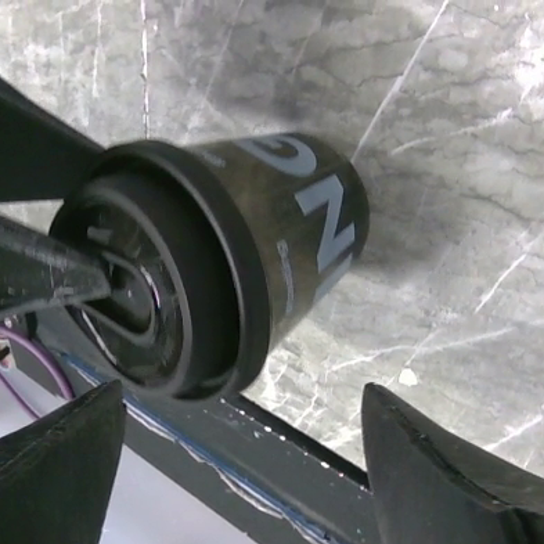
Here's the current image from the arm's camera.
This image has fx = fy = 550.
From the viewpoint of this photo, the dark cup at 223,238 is 14.7 centimetres away.
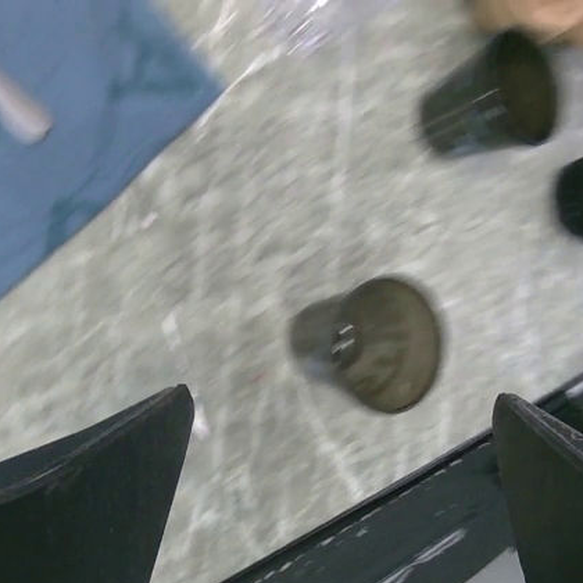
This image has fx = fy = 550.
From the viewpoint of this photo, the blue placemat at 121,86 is 34.2 centimetres away.
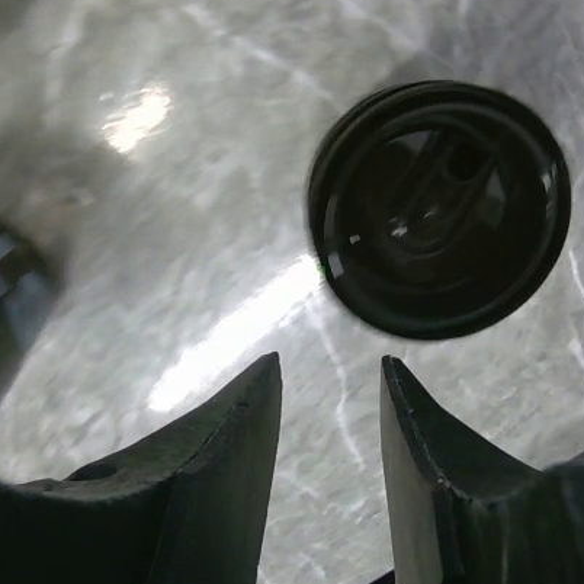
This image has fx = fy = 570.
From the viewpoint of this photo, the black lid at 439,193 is 20.3 centimetres away.
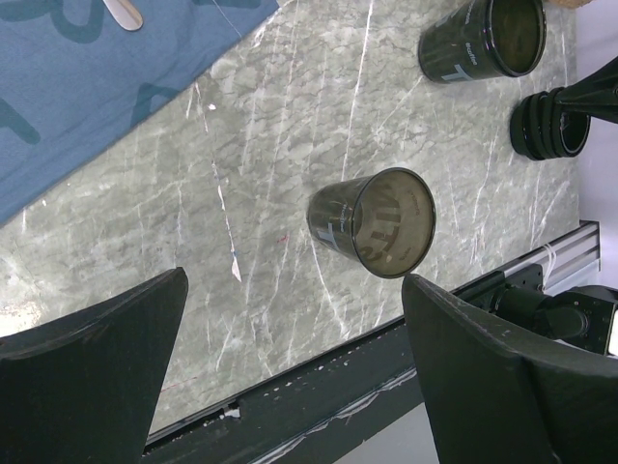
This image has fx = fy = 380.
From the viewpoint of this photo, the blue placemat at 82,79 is 26.2 centimetres away.
